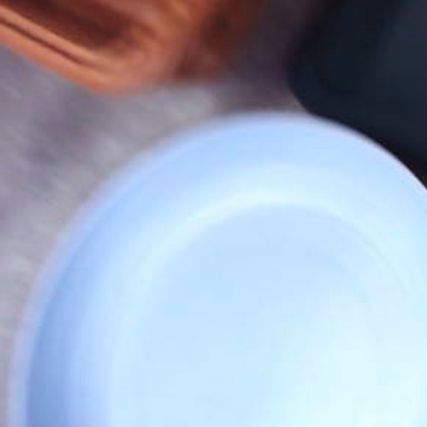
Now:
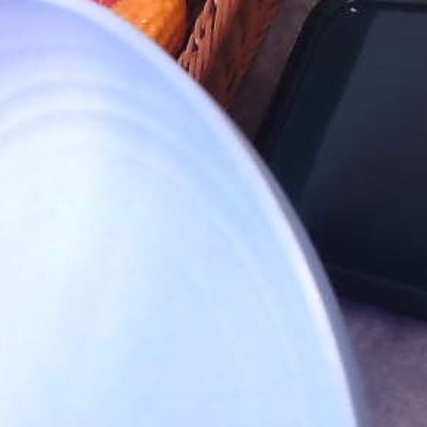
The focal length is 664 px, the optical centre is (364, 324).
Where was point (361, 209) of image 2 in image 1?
out of view
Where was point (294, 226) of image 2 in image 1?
moved
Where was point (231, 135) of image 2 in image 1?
moved
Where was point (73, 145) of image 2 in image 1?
out of view
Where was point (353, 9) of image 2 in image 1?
out of view
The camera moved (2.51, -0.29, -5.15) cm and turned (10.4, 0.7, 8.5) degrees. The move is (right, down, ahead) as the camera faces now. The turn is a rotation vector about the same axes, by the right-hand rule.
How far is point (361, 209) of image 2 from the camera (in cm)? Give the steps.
Match in image 1: out of view, so can't triangulate
Depth ≈ 33.5 cm
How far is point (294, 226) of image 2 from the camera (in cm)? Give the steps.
Match in image 1: it moved, so can't triangulate
Depth ≈ 9.8 cm
